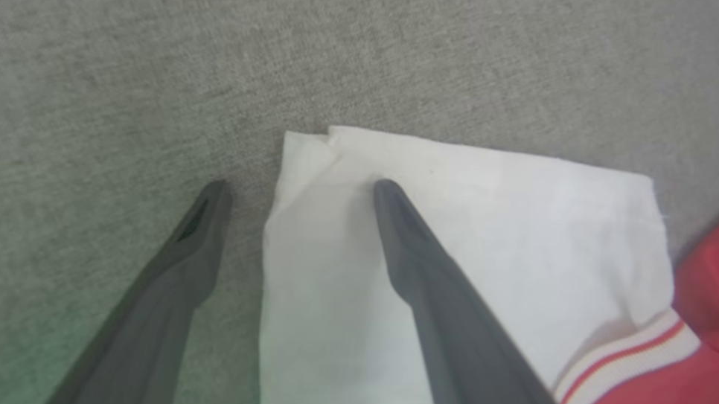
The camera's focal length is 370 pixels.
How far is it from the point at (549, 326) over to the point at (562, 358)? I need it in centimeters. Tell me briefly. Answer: The estimated distance from the point at (562, 358) to the point at (549, 326) is 1.5 centimeters.
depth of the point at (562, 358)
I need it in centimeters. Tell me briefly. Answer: The estimated depth of the point at (562, 358) from the camera is 15.3 centimeters.
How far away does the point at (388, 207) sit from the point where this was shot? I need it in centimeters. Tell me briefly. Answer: The range from the camera to the point at (388, 207) is 9.4 centimeters.
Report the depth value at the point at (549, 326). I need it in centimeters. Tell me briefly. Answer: The depth of the point at (549, 326) is 15.0 centimeters.
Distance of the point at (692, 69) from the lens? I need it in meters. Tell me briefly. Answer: The point at (692, 69) lies at roughly 0.172 meters from the camera.
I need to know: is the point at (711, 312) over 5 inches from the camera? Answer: Yes.
